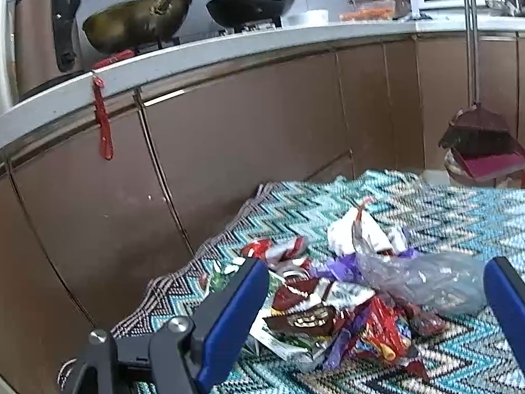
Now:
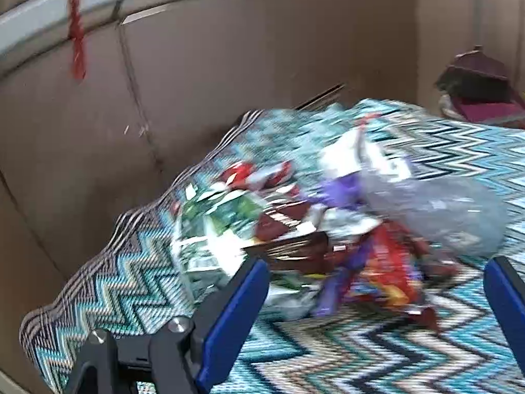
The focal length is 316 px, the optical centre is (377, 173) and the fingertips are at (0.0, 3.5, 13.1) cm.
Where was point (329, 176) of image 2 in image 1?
[336, 250]
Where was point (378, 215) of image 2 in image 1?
[374, 287]
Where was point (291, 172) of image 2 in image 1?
[303, 246]
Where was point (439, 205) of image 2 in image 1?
[426, 276]
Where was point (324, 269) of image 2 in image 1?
[331, 332]
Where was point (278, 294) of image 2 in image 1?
[294, 351]
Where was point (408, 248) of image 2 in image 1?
[400, 312]
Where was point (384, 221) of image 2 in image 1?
[379, 293]
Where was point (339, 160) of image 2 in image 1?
[343, 238]
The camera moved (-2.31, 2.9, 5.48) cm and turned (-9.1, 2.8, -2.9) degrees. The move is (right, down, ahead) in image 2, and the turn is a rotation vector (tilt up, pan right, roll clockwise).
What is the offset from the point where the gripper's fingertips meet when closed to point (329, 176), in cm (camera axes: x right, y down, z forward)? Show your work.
Match in image 1: (336, 250)
Lens distortion: too large to triangulate
Depth by eye ≈ 36.9 cm
Right of the camera = (x − centre x) × depth / focal length = (329 − 377) × 36.9 / 316 = -5.6 cm
Down from the camera = (y − centre y) × depth / focal length = (176 − 173) × 36.9 / 316 = 0.4 cm
Offset = (right, down, depth) − fingertips = (-5.6, 0.4, 36.9) − (0.0, 3.5, 13.1) = (-5.6, -3.1, 23.8) cm
Is that point where the fingertips would close? no
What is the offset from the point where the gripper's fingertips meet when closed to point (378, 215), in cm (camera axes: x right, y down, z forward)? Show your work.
Match in image 1: (374, 287)
Lens distortion: small
Corrected for the turn = (374, 287) rotated by (9.1, -2.8, 2.9) degrees = (355, 232)
Disparity in x = 355 − 378 = -23 px
Pixels from centre = 355 − 377 = -22 px
Depth = (focal length × move right − pixels from centre × move ahead) / disparity = (316 × (-2.31) − (-22) × 5.48) / (-23) = (-729.96 − (-120.56)) / (-23) = -609.4 / (-23) = 26.5 cm
Right of the camera = (x − centre x) × depth / focal length = (378 − 377) × 26.5 / 316 = 0.1 cm
Down from the camera = (y − centre y) × depth / focal length = (215 − 173) × 26.5 / 316 = 3.5 cm
Offset = (right, down, depth) − fingertips = (0.1, 3.5, 26.5) − (0.0, 3.5, 13.1) = (0.1, 0.0, 13.4) cm
Is that point where the fingertips would close? no
